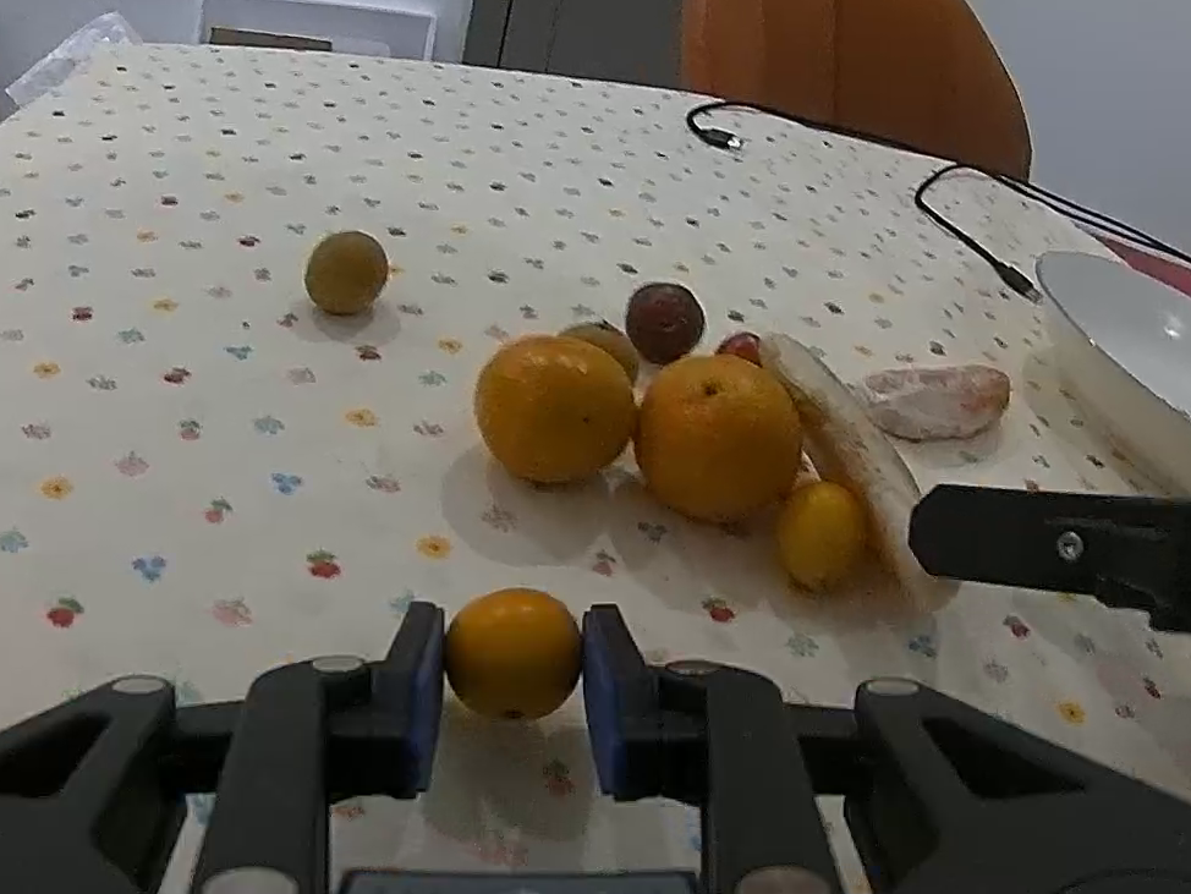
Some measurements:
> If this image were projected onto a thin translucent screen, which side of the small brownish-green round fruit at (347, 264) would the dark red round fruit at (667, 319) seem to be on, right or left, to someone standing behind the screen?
Left
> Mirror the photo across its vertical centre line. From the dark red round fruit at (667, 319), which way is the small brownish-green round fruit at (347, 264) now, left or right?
Right
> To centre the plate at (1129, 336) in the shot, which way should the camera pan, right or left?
Right
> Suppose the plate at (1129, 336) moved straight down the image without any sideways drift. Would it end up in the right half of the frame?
Yes
